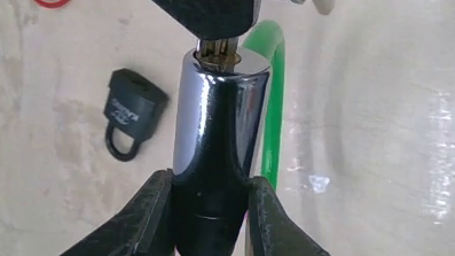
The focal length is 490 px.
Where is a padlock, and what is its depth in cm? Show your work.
Pixel: (135, 107)
Endpoints: (106, 106), (155, 128)
Size in the image = sqrt((155 - 106)^2 + (128 - 106)^2) = 54 px
Actual size ≈ 5.2 cm
Depth = focal length * actual size / size in the image = 490 * 5.2 / 54 = 47.2 cm
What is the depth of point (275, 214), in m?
0.105
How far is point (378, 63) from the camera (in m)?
0.362
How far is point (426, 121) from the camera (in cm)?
35.4
